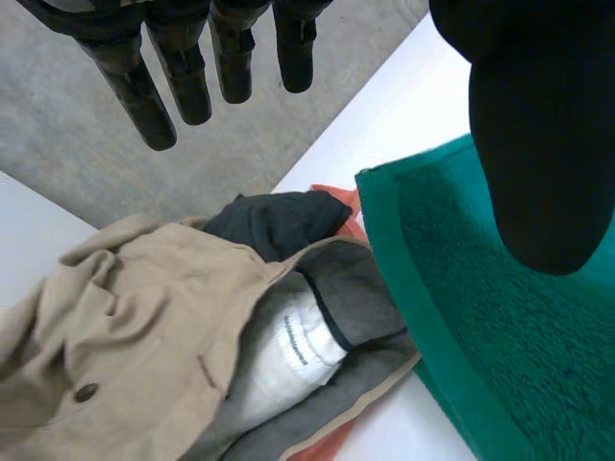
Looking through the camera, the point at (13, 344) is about 27.2 centimetres away.
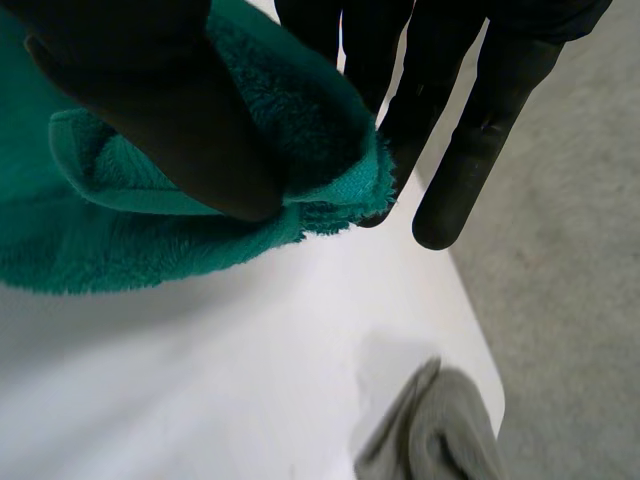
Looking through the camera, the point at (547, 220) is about 60.5 centimetres away.
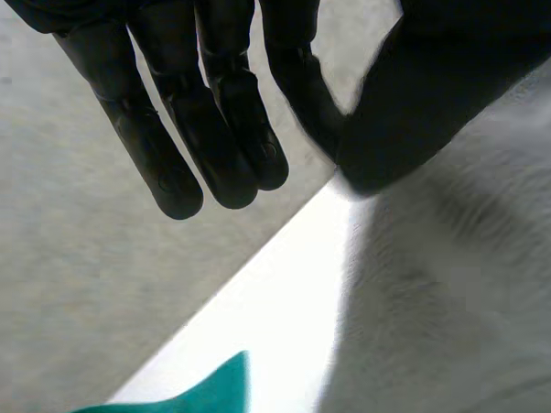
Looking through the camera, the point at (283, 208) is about 75.4 centimetres away.
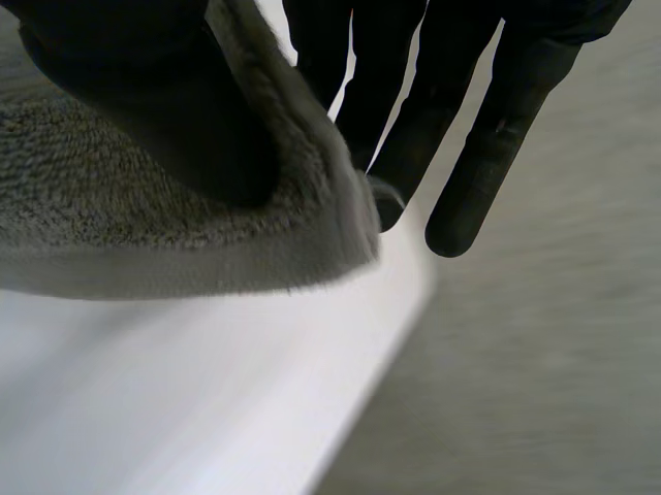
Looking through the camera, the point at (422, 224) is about 69.2 centimetres away.
